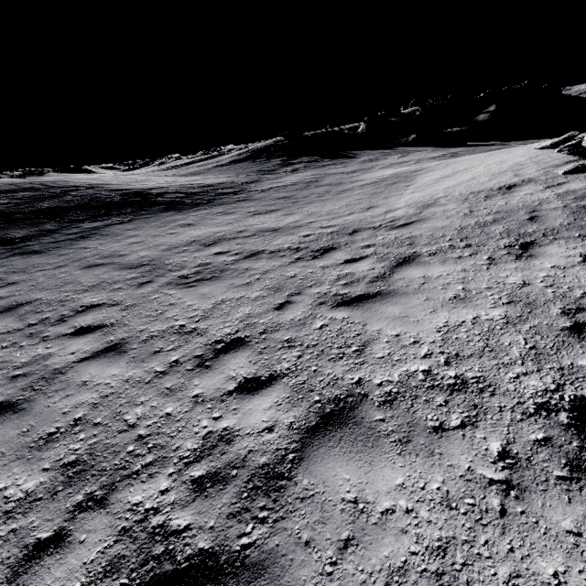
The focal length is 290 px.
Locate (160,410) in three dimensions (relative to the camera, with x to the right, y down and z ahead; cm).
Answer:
(-165, 146, 365)

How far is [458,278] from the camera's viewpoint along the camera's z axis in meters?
5.07

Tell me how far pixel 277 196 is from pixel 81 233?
905cm

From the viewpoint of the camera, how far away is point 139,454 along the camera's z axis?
10.3ft

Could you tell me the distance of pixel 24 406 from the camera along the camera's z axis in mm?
4070

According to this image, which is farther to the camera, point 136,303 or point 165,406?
point 136,303

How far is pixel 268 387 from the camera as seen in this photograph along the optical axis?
3688 millimetres

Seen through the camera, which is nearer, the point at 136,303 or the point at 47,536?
the point at 47,536

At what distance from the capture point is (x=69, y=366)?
4.77 metres

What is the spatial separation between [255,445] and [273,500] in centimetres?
57

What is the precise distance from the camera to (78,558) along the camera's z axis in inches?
93.0

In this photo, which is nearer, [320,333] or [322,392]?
[322,392]

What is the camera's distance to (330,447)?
9.21 feet

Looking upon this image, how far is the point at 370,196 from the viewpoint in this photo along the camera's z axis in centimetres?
1228

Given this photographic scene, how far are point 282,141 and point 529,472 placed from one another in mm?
39053

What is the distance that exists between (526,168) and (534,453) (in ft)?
35.3

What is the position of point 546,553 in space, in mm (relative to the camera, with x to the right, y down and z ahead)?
(1630, 1677, 1887)

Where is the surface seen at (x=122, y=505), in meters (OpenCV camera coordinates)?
(-1.57, 1.95, 2.69)

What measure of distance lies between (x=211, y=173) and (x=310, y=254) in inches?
910

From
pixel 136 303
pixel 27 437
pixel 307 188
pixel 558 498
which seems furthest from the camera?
pixel 307 188

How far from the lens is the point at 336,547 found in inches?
84.0

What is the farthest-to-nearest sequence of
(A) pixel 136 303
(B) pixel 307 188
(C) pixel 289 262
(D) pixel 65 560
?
(B) pixel 307 188 > (C) pixel 289 262 > (A) pixel 136 303 > (D) pixel 65 560

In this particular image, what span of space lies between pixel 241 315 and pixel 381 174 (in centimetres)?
1487
